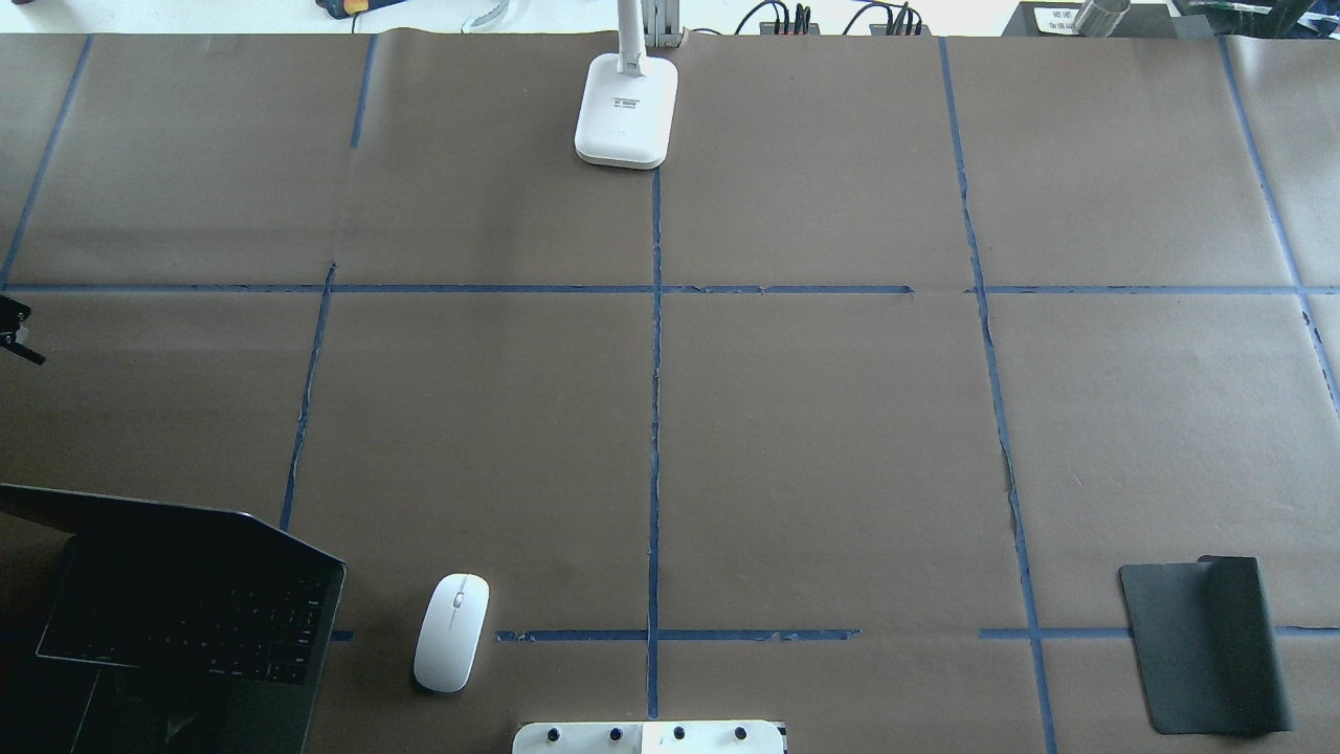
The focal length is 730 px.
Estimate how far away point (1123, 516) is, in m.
0.803
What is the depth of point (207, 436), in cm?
82.5
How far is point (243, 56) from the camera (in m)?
1.027
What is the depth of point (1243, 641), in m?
0.754
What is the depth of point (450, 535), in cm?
79.3
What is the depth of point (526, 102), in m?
0.993
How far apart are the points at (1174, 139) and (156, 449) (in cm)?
132.2
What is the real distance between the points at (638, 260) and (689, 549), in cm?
35.9
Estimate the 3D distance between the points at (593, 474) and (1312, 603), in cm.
77.7
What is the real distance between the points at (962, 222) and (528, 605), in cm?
70.0
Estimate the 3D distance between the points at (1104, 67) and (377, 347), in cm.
104.8
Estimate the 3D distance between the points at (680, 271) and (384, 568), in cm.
47.6
